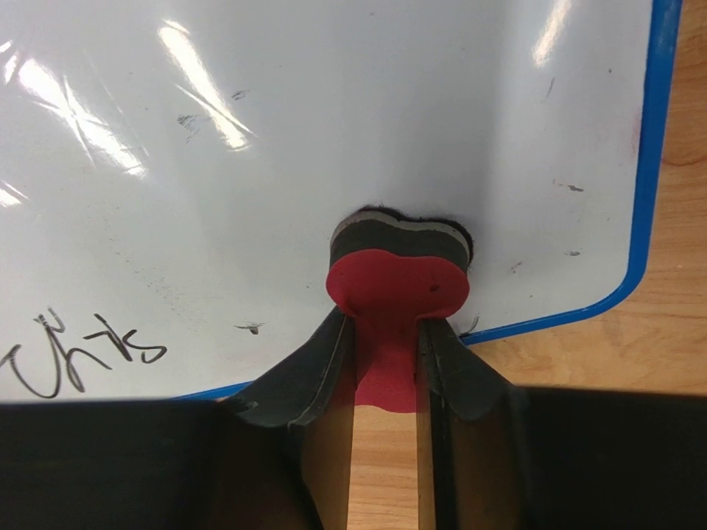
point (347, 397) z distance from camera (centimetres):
12
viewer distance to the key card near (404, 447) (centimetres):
no key card visible
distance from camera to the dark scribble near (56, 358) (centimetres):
18
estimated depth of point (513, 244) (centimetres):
15
